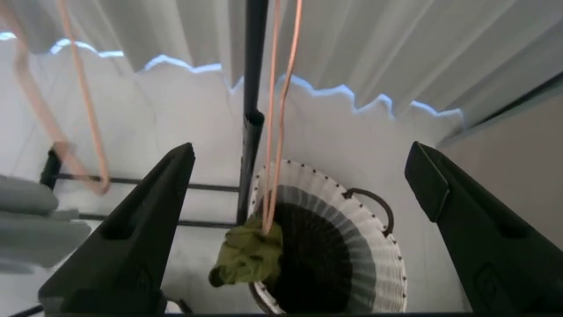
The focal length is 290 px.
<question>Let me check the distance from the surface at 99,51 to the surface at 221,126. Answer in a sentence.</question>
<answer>The direct distance between the surface at 99,51 and the surface at 221,126 works out to 2.1 ft.</answer>
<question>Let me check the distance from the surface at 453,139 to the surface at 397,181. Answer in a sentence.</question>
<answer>The direct distance between the surface at 453,139 and the surface at 397,181 works out to 1.1 ft.</answer>
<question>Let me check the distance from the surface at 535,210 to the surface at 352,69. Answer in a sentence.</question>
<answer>The direct distance between the surface at 535,210 and the surface at 352,69 works out to 2.7 ft.</answer>
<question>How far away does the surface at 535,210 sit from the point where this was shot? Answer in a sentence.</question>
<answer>The z-distance from the camera to the surface at 535,210 is 2.9 ft.</answer>
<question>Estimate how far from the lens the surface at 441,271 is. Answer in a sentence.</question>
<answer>Along the camera's viewing axis, the surface at 441,271 is 3.7 ft out.</answer>
